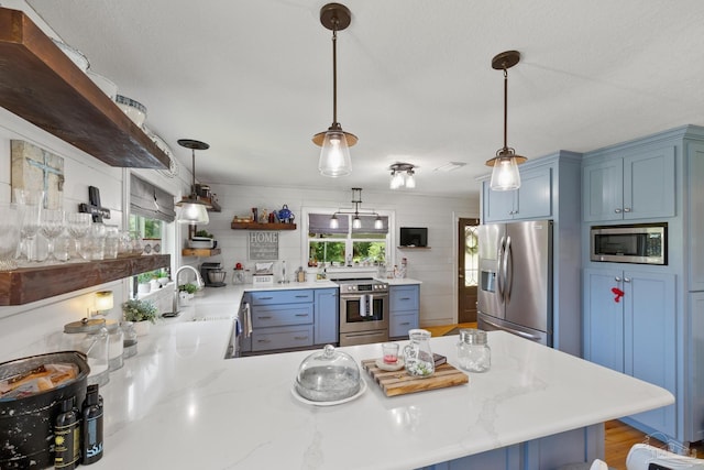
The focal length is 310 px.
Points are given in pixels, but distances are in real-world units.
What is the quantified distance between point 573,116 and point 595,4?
3.69ft

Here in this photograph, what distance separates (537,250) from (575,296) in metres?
0.54

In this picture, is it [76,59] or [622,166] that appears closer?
[76,59]

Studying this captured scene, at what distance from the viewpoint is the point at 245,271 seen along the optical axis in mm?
4449

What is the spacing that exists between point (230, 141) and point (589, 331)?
3.54 meters

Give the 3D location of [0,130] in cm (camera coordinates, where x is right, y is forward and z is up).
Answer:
(-107, 95, 32)

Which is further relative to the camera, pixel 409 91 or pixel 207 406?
pixel 409 91

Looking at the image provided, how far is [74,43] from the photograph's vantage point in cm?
130

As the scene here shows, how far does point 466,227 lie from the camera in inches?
218

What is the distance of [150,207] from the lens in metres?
2.39

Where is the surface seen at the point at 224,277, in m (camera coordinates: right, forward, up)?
(-1.73, 4.25, -0.59)

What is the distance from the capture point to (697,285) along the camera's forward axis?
87.0 inches

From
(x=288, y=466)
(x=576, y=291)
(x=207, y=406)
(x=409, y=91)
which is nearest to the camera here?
(x=288, y=466)

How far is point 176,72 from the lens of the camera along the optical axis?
4.98 feet

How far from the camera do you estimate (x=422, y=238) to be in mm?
5199

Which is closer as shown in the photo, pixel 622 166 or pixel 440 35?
pixel 440 35

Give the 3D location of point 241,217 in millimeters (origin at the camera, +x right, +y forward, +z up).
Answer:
(-1580, 4449, 252)

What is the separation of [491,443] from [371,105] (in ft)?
5.62

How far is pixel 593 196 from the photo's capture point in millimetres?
2762

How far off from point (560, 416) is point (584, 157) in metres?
2.64

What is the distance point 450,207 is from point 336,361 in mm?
4636

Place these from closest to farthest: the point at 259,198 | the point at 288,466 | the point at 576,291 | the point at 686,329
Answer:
the point at 288,466 → the point at 686,329 → the point at 576,291 → the point at 259,198

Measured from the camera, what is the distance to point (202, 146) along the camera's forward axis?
264 cm
